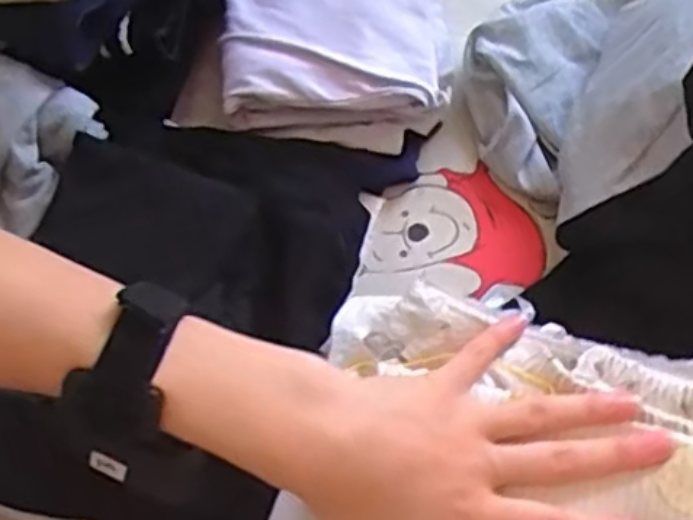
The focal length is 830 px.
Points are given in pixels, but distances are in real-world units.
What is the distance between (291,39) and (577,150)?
193 millimetres

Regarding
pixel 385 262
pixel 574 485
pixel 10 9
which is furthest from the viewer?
pixel 385 262

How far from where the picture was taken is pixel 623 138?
472 mm

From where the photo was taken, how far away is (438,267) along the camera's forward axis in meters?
0.530

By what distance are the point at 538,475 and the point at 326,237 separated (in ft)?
0.615

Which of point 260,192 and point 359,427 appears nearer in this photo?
point 359,427

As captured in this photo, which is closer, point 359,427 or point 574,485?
point 359,427

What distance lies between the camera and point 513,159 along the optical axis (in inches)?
20.67

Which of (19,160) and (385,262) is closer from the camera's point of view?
(19,160)

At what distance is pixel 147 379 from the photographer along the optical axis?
0.310 m

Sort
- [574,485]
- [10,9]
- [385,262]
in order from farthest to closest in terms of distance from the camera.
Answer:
[385,262] > [10,9] > [574,485]

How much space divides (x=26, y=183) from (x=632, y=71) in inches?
14.03

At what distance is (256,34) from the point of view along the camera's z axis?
1.729 ft

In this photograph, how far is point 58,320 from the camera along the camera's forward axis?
30.6 centimetres

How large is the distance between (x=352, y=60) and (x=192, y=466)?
267 mm

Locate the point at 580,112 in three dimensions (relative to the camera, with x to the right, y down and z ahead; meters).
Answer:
(0.146, -0.092, 0.502)

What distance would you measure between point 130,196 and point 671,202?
30.3 cm

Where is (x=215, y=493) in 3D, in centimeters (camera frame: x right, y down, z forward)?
(-5.9, 10.7, 39.7)

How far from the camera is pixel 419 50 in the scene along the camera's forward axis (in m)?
0.514

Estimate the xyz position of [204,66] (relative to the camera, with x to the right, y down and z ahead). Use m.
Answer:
(-0.096, -0.133, 0.572)

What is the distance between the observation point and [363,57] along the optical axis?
522mm

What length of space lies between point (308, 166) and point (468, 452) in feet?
0.765

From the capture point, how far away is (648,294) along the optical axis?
516mm
